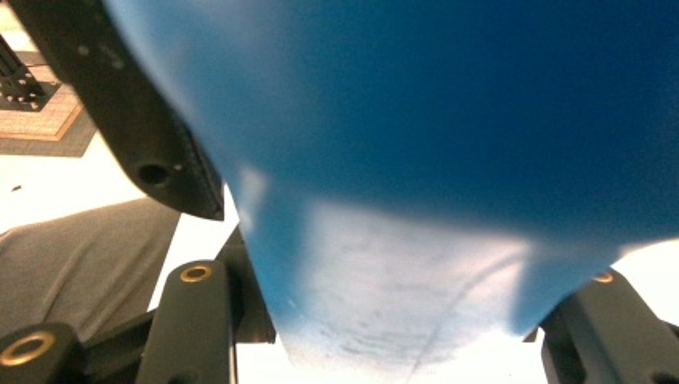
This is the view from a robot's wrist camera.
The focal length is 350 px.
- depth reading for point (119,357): 0.07 metres
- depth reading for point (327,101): 0.04 metres
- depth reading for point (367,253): 0.05 metres
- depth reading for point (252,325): 0.08 metres
